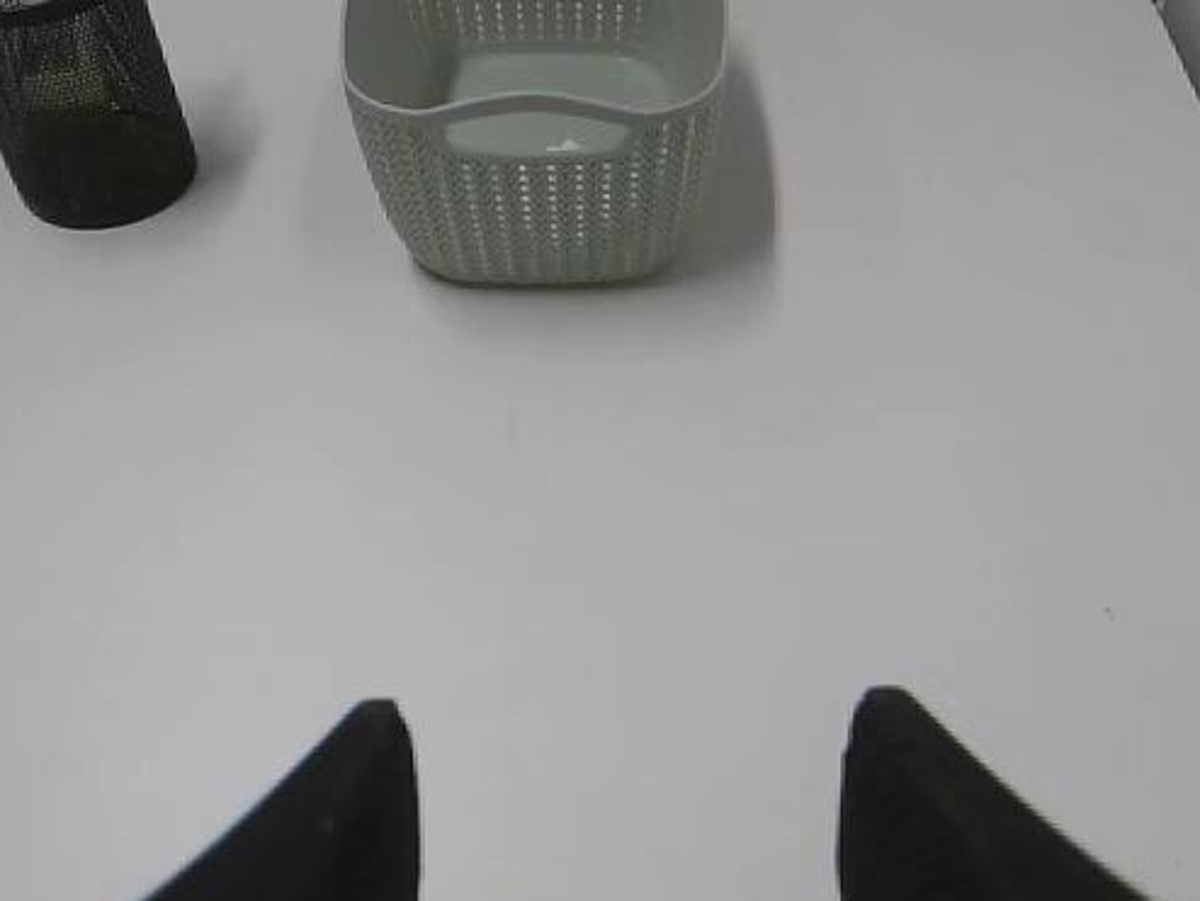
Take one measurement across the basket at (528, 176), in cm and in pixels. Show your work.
Actual span ≈ 13.1 cm
Opposite edges: (360, 142), (715, 142)
Span in pixels = 715 − 360 = 355 px
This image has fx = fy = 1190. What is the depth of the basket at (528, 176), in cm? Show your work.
Depth = focal length × actual span / span in pixels = 1190 × 13.1 / 355 = 43.9 cm
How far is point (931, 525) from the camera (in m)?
0.414
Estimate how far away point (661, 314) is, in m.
0.480
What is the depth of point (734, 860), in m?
0.338
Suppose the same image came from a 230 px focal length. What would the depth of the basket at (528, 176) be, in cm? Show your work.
Depth = focal length × actual span / span in pixels = 230 × 13.1 / 355 = 8.5 cm
